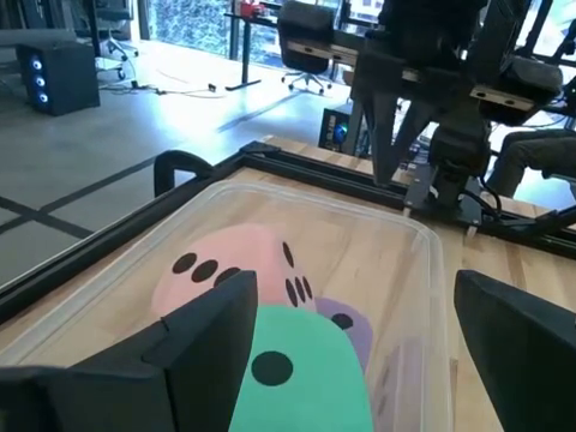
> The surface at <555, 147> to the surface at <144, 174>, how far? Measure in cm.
about 243.1 cm
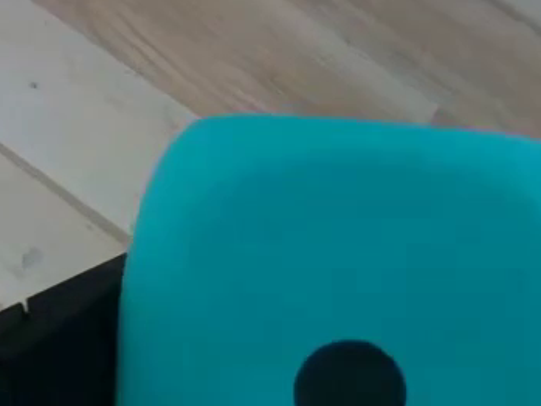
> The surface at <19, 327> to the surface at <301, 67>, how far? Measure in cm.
about 10.1 cm
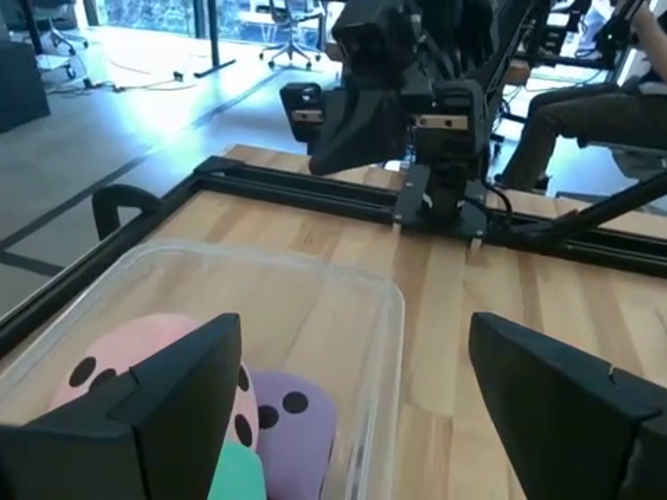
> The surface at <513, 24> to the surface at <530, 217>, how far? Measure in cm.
about 26.2 cm
